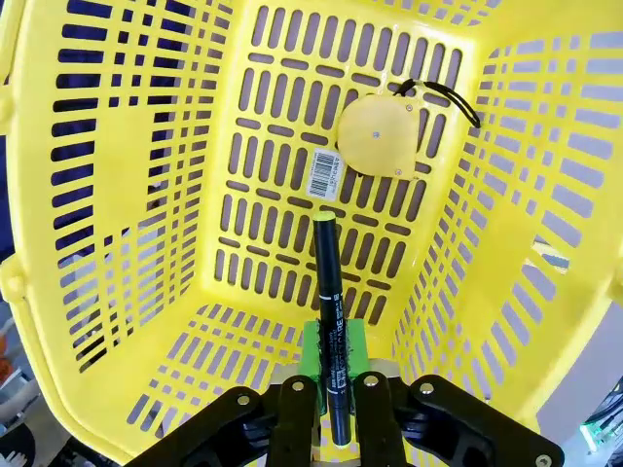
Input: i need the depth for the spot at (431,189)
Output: 264 mm.
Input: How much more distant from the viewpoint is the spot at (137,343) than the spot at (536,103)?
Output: 99 mm.
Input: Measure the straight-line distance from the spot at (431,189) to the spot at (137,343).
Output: 260 mm.
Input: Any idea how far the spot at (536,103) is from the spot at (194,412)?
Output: 290 mm.
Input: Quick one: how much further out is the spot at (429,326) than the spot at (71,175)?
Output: 86 mm.
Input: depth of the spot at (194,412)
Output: 224 mm.
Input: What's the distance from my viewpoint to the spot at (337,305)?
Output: 135 mm.
